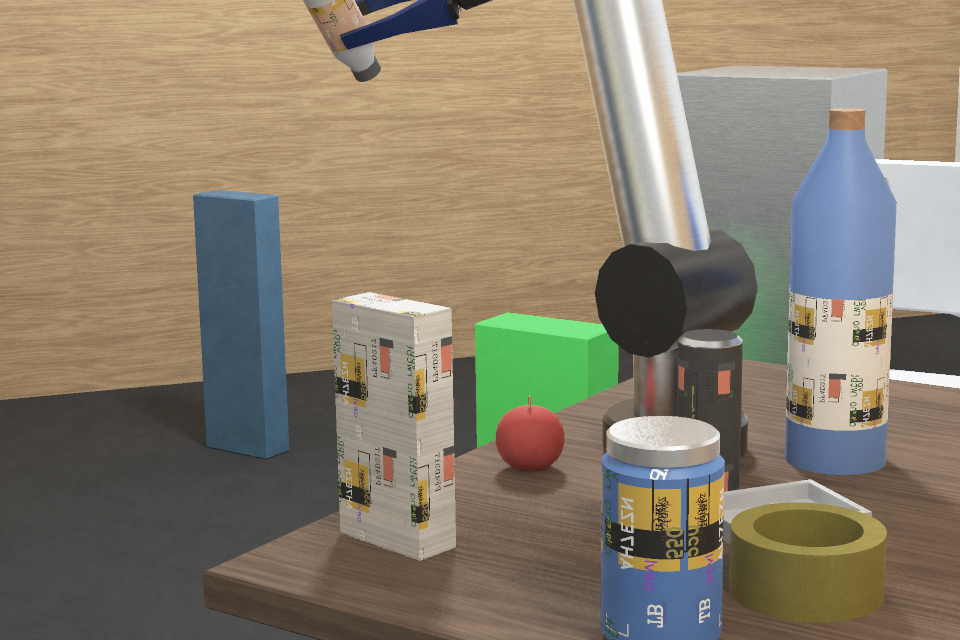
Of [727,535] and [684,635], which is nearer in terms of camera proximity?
[684,635]

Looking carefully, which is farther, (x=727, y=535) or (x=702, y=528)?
(x=727, y=535)

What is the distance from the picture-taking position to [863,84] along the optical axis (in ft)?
12.245

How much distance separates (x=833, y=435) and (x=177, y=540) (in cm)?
230.3

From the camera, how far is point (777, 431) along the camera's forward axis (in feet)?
4.908

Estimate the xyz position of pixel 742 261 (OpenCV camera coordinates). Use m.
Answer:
(0.234, -0.052, 1.408)

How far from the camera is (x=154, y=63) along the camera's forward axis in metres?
4.519

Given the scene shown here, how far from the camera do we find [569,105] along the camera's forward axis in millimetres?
4931

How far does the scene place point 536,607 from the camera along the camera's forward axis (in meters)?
1.093

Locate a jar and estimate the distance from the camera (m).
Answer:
[662,530], 0.984 m

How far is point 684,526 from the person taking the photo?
98.4 centimetres

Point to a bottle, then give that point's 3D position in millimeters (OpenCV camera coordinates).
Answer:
[840, 307], at (305, -11, 1334)

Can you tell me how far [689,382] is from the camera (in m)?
1.294

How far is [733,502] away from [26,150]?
3.572 metres

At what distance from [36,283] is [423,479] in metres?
3.598

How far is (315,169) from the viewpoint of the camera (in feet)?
15.502

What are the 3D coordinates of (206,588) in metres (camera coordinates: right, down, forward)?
(-0.203, 0.199, 1.170)

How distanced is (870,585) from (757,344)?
9.050 feet
